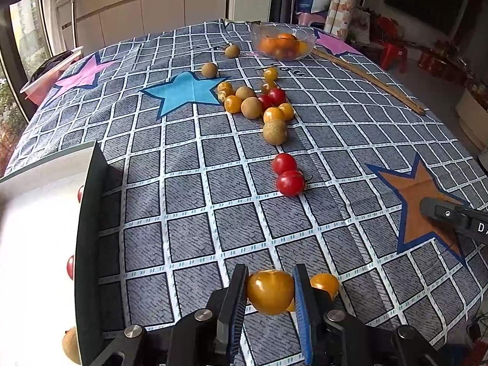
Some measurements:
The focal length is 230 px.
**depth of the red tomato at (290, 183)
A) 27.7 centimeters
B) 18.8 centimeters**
B

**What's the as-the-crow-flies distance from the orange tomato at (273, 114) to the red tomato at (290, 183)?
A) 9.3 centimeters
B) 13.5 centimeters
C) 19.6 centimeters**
A

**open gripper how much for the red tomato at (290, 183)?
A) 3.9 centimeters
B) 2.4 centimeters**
B

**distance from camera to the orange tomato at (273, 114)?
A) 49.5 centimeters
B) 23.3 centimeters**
B

